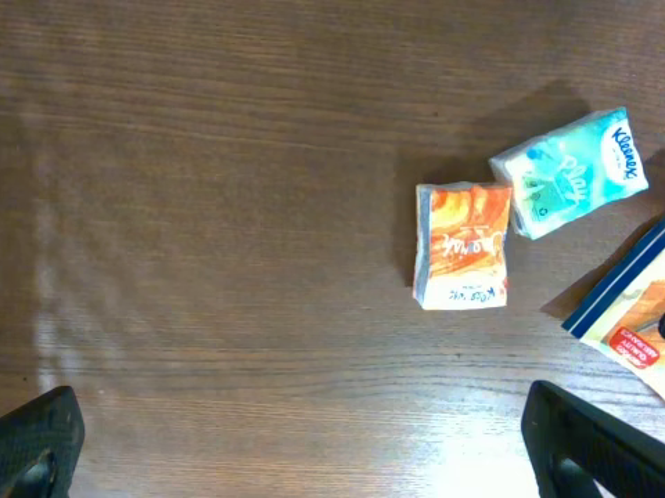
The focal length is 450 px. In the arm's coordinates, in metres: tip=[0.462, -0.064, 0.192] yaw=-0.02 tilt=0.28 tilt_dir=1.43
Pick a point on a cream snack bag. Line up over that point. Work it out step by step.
Cream snack bag: pixel (660, 316)
Going straight down, the gripper lands at: (294, 246)
Error right in the image ≈ 0.228 m
Error up in the image ≈ -0.037 m
Image right, in the arm's axes = (cos(yaw), sin(yaw)) = (cos(-0.02), sin(-0.02)) = (1.000, -0.020)
Image up, in the arm's axes = (-sin(yaw), cos(yaw)) = (0.020, 1.000)
Move = error right * image right + error up * image up = 0.228 * (1.000, -0.020) + (-0.037) * (0.020, 1.000) = (0.227, -0.042) m
New position = tip + move = (0.462, -0.064) + (0.227, -0.042) = (0.689, -0.106) m
Length of the move = sqrt(0.227^2 + (-0.042)^2) = 0.231 m
Lined up before moving (within 0.02 m)? 0.231 >= 0.02, so no
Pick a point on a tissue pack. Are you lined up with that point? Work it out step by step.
Tissue pack: pixel (574, 170)
Going straight down, the gripper lands at: (294, 246)
Error right in the image ≈ 0.161 m
Error up in the image ≈ 0.050 m
Image right, in the arm's axes = (cos(yaw), sin(yaw)) = (cos(-0.02), sin(-0.02)) = (1.000, -0.020)
Image up, in the arm's axes = (-sin(yaw), cos(yaw)) = (0.020, 1.000)
Move = error right * image right + error up * image up = 0.161 * (1.000, -0.020) + 0.050 * (0.020, 1.000) = (0.162, 0.047) m
New position = tip + move = (0.462, -0.064) + (0.162, 0.047) = (0.624, -0.017) m
Length of the move = sqrt(0.162^2 + 0.047^2) = 0.169 m
Lined up (within 0.02 m)? 0.169 >= 0.02, so no
